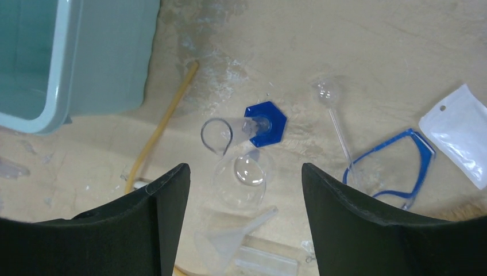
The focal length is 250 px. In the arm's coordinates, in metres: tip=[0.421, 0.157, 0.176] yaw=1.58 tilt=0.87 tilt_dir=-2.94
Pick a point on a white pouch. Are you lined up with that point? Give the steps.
White pouch: pixel (453, 123)
Going straight down, the gripper lands at: (277, 148)
Offset right in the image ≈ 0.187 m
Offset up in the image ≈ 0.030 m
Image right, in the arm's axes = (cos(yaw), sin(yaw)) = (cos(1.58), sin(1.58)) = (-0.009, 1.000)
Image up, in the arm's axes = (-sin(yaw), cos(yaw)) = (-1.000, -0.009)
Move = offset right × image right + offset up × image up = 0.187 × (-0.009, 1.000) + 0.030 × (-1.000, -0.009) = (-0.032, 0.187) m
Target = tip + move = (0.421, 0.157) + (-0.032, 0.187) = (0.389, 0.344) m
Distance to move = √((-0.032)² + 0.187²) = 0.190 m
Lined up (within 0.02 m)? 0.190 ≥ 0.02, so no
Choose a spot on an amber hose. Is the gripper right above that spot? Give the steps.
Amber hose: pixel (161, 126)
Going straight down, the gripper lands at: (277, 148)
Offset right in the image ≈ -0.155 m
Offset up in the image ≈ 0.028 m
Image right, in the arm's axes = (cos(yaw), sin(yaw)) = (cos(1.58), sin(1.58)) = (-0.009, 1.000)
Image up, in the arm's axes = (-sin(yaw), cos(yaw)) = (-1.000, -0.009)
Move = offset right × image right + offset up × image up = -0.155 × (-0.009, 1.000) + 0.028 × (-1.000, -0.009) = (-0.027, -0.155) m
Target = tip + move = (0.421, 0.157) + (-0.027, -0.155) = (0.394, 0.002) m
Distance to move = √((-0.027)² + (-0.155)²) = 0.157 m
Lined up (within 0.02 m)? 0.157 ≥ 0.02, so no
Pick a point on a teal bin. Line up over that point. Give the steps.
Teal bin: pixel (76, 42)
Going straight down, the gripper lands at: (277, 148)
Offset right in the image ≈ -0.144 m
Offset up in the image ≈ 0.093 m
Image right, in the arm's axes = (cos(yaw), sin(yaw)) = (cos(1.58), sin(1.58)) = (-0.009, 1.000)
Image up, in the arm's axes = (-sin(yaw), cos(yaw)) = (-1.000, -0.009)
Move = offset right × image right + offset up × image up = -0.144 × (-0.009, 1.000) + 0.093 × (-1.000, -0.009) = (-0.092, -0.145) m
Target = tip + move = (0.421, 0.157) + (-0.092, -0.145) = (0.329, 0.012) m
Distance to move = √((-0.092)² + (-0.145)²) = 0.172 m
Lined up already (within 0.02 m)? 0.172 ≥ 0.02, so no
